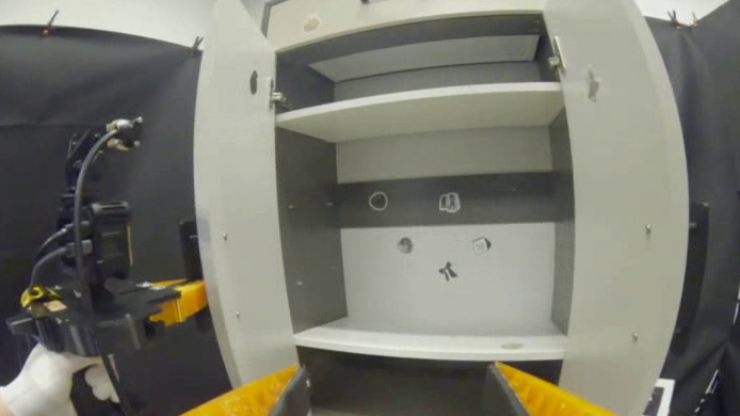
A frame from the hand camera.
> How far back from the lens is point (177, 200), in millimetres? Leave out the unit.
967
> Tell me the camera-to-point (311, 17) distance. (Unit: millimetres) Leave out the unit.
511
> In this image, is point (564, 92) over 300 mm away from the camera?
Yes.
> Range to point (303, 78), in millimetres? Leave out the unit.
644
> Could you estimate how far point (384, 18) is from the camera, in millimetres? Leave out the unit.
475
